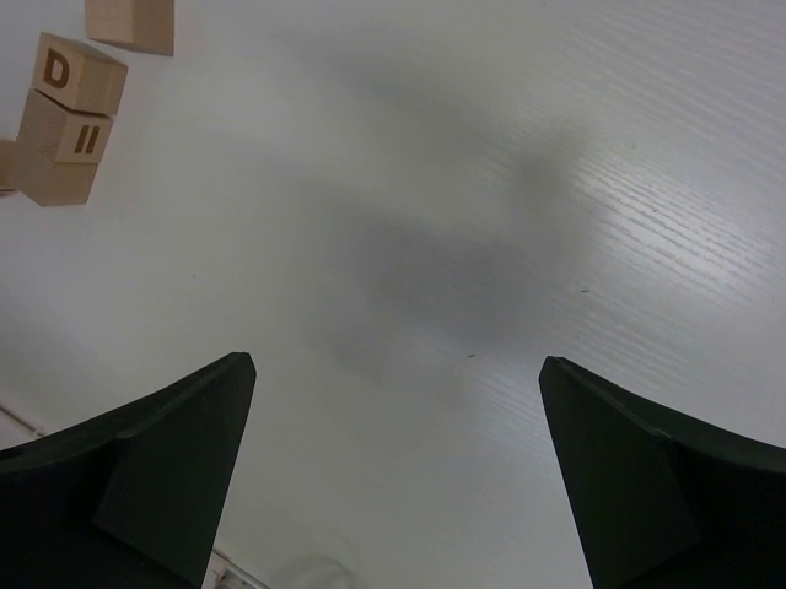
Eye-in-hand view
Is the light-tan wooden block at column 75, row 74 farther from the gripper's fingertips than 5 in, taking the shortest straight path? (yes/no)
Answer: yes
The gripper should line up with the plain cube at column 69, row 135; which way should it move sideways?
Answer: left
